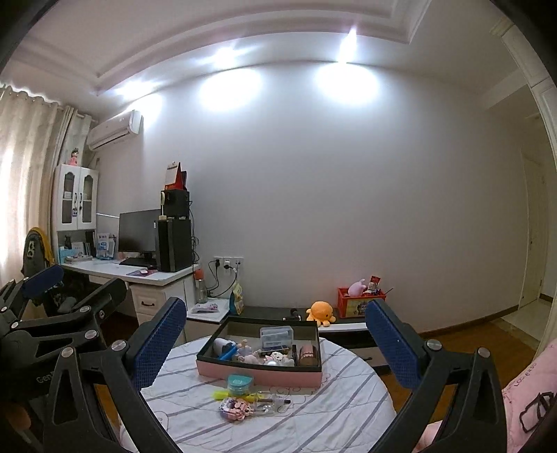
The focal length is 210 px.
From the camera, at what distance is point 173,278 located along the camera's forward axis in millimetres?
1269

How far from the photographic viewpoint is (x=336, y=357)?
482 millimetres

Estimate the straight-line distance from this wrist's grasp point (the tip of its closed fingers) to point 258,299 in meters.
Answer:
1.581

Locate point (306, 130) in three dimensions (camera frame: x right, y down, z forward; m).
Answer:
(0.258, -0.851, 1.525)

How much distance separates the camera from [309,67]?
1472 millimetres

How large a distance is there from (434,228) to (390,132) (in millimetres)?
882

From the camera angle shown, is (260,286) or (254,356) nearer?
(254,356)

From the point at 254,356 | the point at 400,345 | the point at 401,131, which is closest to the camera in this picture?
the point at 400,345

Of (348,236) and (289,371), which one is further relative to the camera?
(348,236)

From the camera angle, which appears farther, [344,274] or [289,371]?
[344,274]

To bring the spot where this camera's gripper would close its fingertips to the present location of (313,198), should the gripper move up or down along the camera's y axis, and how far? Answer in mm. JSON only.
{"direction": "up", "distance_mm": 337}

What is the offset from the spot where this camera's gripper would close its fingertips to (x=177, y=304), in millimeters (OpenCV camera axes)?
(-52, -2, -28)

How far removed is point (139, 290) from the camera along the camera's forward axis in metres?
1.175

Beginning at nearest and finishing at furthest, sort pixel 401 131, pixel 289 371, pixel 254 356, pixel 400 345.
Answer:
pixel 400 345 < pixel 289 371 < pixel 254 356 < pixel 401 131

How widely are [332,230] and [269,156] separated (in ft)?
2.409

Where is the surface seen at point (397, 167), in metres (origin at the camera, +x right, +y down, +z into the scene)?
(0.994, -0.574, 1.454)

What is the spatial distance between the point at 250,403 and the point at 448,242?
1940 millimetres

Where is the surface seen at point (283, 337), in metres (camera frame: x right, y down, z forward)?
(0.027, 0.267, 0.538)

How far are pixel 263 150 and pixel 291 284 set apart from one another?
3.455 ft

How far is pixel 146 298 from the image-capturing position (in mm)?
1173

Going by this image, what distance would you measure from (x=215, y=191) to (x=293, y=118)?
855mm

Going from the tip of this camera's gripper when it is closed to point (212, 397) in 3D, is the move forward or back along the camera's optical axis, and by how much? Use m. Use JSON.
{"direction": "forward", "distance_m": 0.209}

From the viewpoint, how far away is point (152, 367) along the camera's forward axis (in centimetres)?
7.0

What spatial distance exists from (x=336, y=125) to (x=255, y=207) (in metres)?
0.931

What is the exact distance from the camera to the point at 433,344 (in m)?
0.064

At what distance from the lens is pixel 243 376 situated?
1.248 feet

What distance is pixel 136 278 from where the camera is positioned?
1.175m
